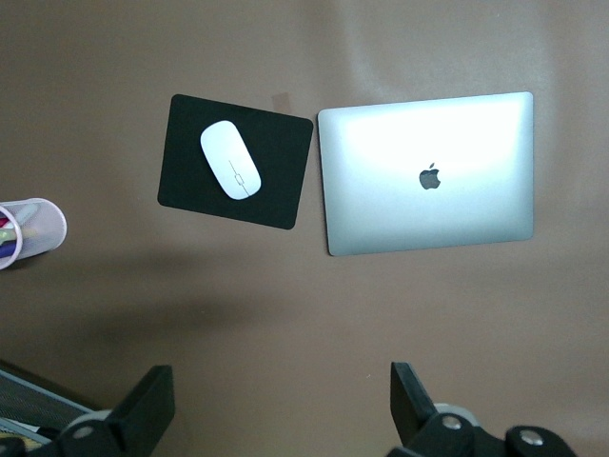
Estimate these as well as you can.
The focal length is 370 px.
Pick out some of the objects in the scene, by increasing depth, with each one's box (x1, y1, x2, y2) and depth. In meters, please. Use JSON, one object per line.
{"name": "marker pen", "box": [0, 228, 17, 244], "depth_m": 0.458}
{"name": "marker pen", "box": [0, 241, 16, 258], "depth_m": 0.472}
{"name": "marker pen", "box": [4, 204, 38, 228], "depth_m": 0.500}
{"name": "white pen cup", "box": [0, 198, 67, 269], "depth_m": 0.504}
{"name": "white computer mouse", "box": [200, 120, 262, 200], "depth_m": 0.509}
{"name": "silver laptop", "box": [318, 92, 534, 256], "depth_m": 0.528}
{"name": "black mouse pad", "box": [158, 94, 313, 229], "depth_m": 0.530}

